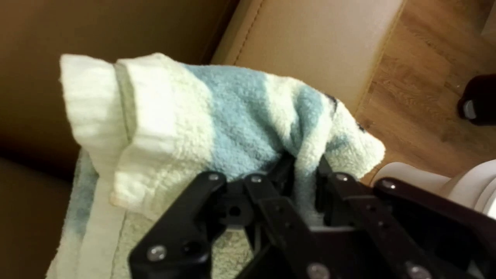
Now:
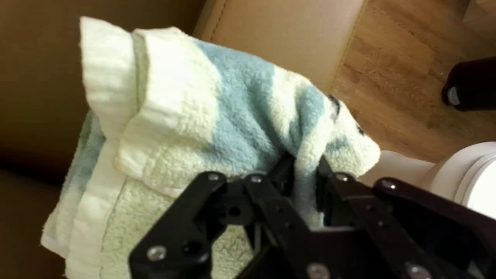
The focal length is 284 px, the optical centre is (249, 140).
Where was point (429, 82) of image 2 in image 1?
[444, 95]
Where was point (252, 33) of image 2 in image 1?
[287, 35]
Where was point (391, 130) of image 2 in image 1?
[405, 141]
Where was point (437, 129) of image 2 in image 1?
[451, 142]
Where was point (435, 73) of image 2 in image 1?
[451, 85]
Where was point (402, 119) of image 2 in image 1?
[416, 130]
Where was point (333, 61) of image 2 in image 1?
[367, 66]
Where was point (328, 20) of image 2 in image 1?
[364, 25]
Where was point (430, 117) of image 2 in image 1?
[445, 130]
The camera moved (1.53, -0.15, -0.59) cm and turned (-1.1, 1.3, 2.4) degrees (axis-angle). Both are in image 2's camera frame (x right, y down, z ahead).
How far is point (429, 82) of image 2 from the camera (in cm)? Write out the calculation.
Match in image 1: (444, 95)
Lens distortion: small
Corrected for the turn = (444, 95) rotated by (1.1, -1.3, -2.4) degrees = (433, 82)
Disparity in x = 433 - 429 = 4 px, too small to triangulate
Depth by eye ≈ 111.9 cm
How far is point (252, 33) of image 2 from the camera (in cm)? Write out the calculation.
Match in image 1: (287, 35)
Lens distortion: small
Corrected for the turn = (287, 35) rotated by (1.1, -1.3, -2.4) degrees = (276, 28)
Disparity in x = 276 - 252 = 24 px
Pixels from centre = 276 - 249 = 27 px
Depth = (focal length · move right - pixels from centre · move ahead) / disparity = (284 · 1.53 - 27 · (-0.59)) / 24 = (434.52 - (-15.93)) / 24 = 450.45 / 24 = 18.8 cm
